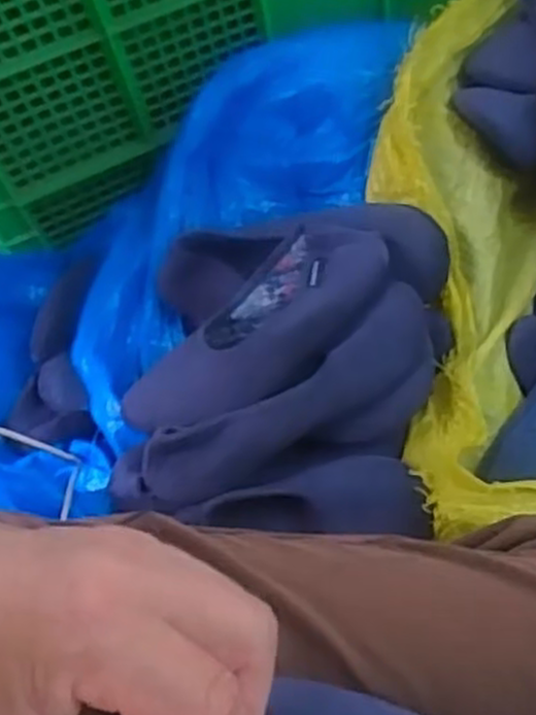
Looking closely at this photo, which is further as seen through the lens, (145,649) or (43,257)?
(43,257)

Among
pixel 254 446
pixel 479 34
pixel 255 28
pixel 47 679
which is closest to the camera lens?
pixel 47 679

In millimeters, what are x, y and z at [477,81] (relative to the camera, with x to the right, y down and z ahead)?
(205, -267, 763)

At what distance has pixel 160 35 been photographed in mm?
838

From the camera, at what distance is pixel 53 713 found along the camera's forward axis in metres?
0.23

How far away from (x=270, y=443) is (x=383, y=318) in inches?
5.45

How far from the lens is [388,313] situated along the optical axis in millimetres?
670

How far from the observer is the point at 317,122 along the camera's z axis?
830mm

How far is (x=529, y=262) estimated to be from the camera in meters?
0.75

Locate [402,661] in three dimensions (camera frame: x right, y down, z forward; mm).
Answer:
(48, 107, 282)

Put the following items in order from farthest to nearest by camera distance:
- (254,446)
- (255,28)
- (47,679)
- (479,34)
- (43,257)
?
(43,257)
(255,28)
(479,34)
(254,446)
(47,679)

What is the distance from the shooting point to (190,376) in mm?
680

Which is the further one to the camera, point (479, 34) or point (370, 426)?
point (479, 34)

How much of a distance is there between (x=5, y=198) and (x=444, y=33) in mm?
485

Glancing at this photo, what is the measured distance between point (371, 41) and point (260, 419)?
42.1 cm

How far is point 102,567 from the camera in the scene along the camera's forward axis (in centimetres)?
23.4

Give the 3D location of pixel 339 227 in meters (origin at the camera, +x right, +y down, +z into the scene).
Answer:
(0.064, -0.113, 0.699)

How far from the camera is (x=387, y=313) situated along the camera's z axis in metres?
0.67

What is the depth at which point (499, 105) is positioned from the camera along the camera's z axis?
29.11 inches

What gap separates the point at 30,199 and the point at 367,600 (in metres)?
0.73

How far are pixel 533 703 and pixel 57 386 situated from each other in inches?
26.67

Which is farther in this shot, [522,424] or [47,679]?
[522,424]
